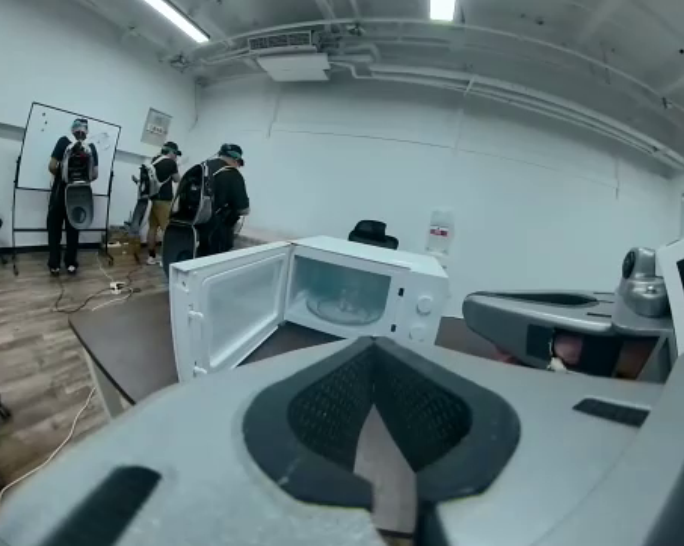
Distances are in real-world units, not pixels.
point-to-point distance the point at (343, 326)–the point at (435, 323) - 0.8 feet
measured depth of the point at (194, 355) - 1.2 feet
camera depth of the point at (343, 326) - 2.2 feet
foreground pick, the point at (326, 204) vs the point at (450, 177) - the point at (450, 177)
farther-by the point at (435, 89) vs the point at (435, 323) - 5.4 feet
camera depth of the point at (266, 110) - 9.5 feet
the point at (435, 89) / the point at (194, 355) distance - 11.2 feet
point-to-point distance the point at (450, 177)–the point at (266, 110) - 9.6 feet
